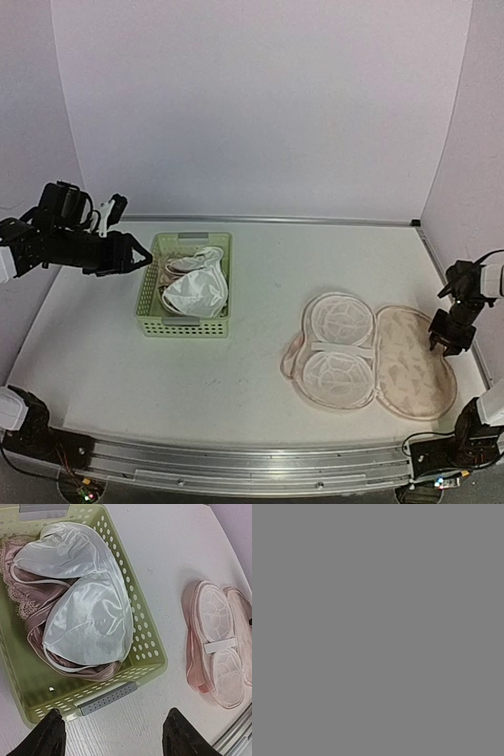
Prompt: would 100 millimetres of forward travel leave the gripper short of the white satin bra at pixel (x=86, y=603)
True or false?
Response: True.

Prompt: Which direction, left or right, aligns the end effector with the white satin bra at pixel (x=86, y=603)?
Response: Left.

